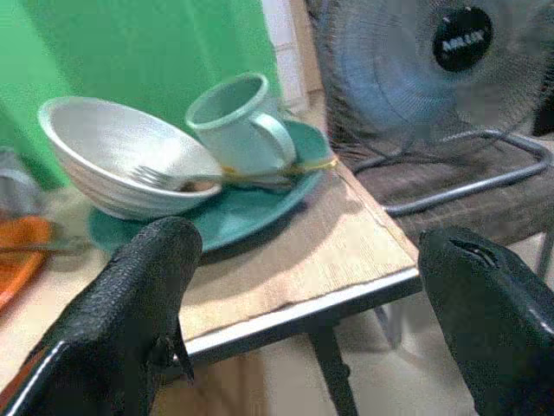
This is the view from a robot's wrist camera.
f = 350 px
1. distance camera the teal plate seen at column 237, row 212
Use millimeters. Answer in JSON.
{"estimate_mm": 316}
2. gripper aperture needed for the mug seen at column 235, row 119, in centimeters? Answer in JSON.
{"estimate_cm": 7.1}
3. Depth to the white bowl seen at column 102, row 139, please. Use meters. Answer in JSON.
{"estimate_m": 0.328}
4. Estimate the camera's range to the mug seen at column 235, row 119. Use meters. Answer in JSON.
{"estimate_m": 0.286}
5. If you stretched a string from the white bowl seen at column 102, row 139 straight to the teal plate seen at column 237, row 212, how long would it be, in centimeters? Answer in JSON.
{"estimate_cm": 14.5}
